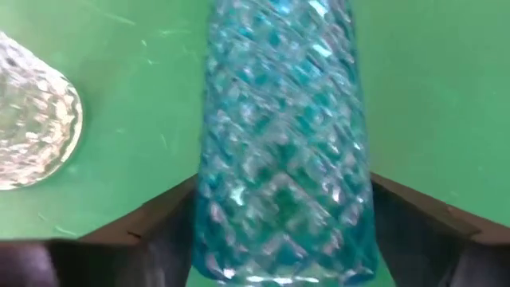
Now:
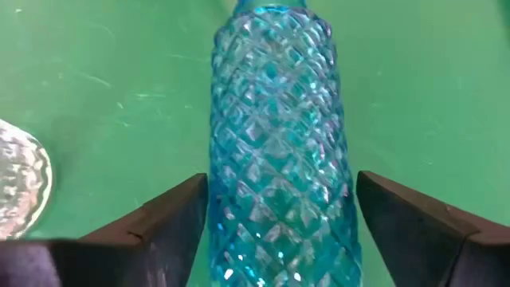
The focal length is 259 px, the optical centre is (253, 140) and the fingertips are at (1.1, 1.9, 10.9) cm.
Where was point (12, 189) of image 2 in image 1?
[44, 118]
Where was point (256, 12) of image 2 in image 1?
out of view
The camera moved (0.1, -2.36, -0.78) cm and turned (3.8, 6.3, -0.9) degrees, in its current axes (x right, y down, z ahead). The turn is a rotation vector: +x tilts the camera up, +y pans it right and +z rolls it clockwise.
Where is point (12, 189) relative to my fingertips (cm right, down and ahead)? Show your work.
In image 1: (44, 118)
Lens distortion: small
With the camera's turn undone = (44, 118) rotated by (-3.8, -6.3, 0.9) degrees = (-6, 130)
Parallax in y = 130 − 189 = -59 px
Pixels from centre = 130 − 140 = -10 px
Depth = (focal length × move down − pixels from centre × move ahead) / parallax = (259 × (-2.36) − (-10) × (-0.78)) / (-59) = (-611.24 − 7.8) / (-59) = -619.04 / (-59) = 10.5 cm
Right of the camera = (x − centre x) × depth / focal length = (12 − 253) × 10.5 / 259 = -9.8 cm
Down from the camera = (y − centre y) × depth / focal length = (189 − 140) × 10.5 / 259 = 2.0 cm
Offset = (right, down, depth) − fingertips = (-9.8, 2.0, 10.5) − (1.1, 1.9, 10.9) = (-10.9, 0.1, -0.4) cm
Is that point where the fingertips would close? no
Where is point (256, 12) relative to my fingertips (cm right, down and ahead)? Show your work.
In image 1: out of view, so can't triangulate
Depth by eye ≈ 10.7 cm
Right of the camera = (x − centre x) × depth / focal length = (256 − 253) × 10.7 / 259 = 0.1 cm
Down from the camera = (y − centre y) × depth / focal length = (12 − 140) × 10.7 / 259 = -5.3 cm
Offset = (right, down, depth) − fingertips = (0.1, -5.3, 10.7) − (1.1, 1.9, 10.9) = (-1.0, -7.2, -0.2) cm
Is that point where the fingertips would close? no
